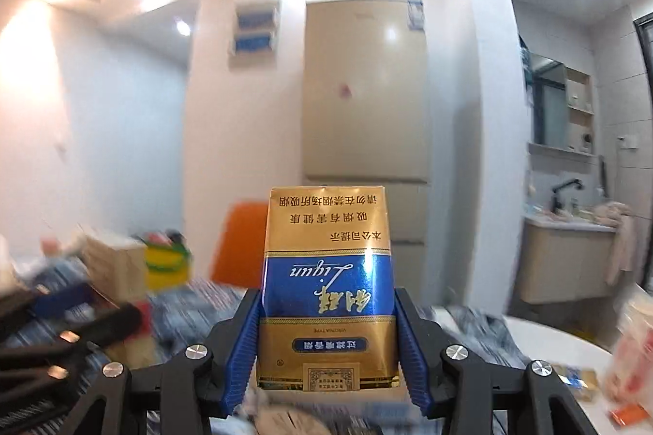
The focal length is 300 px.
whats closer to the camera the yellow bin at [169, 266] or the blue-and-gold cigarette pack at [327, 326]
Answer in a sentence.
Depth-wise, of the yellow bin at [169, 266] and the blue-and-gold cigarette pack at [327, 326], the nearer is the blue-and-gold cigarette pack.
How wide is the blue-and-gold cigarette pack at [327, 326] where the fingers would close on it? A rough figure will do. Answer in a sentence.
The width of the blue-and-gold cigarette pack at [327, 326] is 5 centimeters.
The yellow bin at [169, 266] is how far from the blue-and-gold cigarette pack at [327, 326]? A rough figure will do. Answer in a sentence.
Between the blue-and-gold cigarette pack at [327, 326] and the yellow bin at [169, 266], the distance is 50 centimeters.
